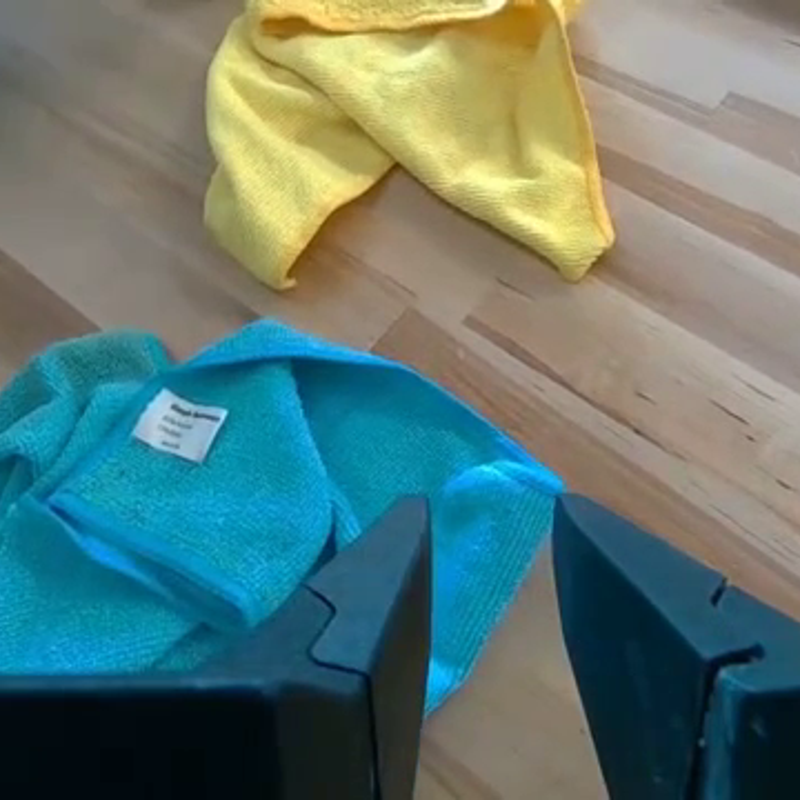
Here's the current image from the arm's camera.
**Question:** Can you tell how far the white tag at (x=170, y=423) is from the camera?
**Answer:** About 25.3 centimeters.

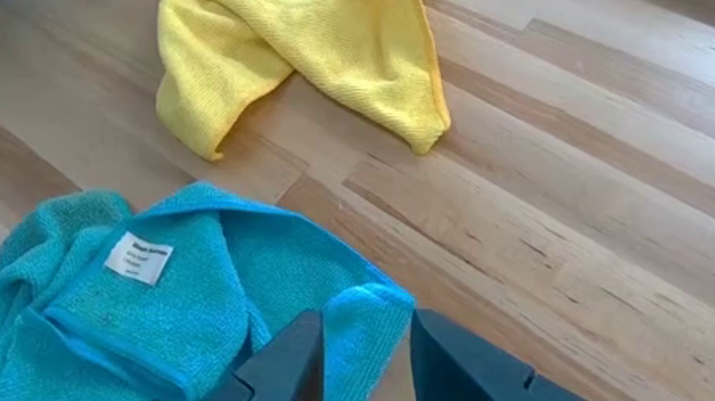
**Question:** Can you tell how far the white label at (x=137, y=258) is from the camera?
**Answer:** About 25.2 centimeters.

